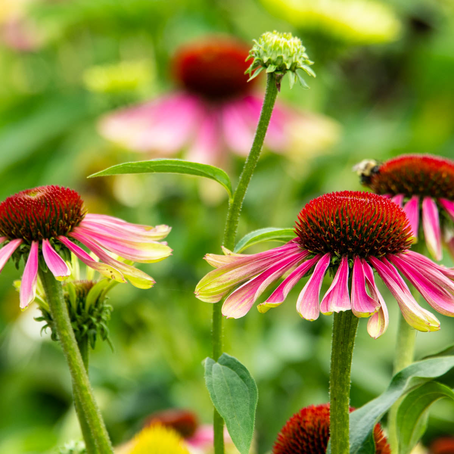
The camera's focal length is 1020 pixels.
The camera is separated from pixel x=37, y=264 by 12 in.
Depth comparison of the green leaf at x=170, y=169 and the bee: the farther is the bee.
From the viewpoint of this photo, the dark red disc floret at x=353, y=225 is 12 in away.
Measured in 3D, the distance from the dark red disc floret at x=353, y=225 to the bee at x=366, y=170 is 4 in.
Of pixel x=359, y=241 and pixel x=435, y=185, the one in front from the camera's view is pixel x=359, y=241.
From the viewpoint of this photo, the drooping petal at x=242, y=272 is 12 in away.
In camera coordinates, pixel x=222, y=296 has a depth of 12 in.
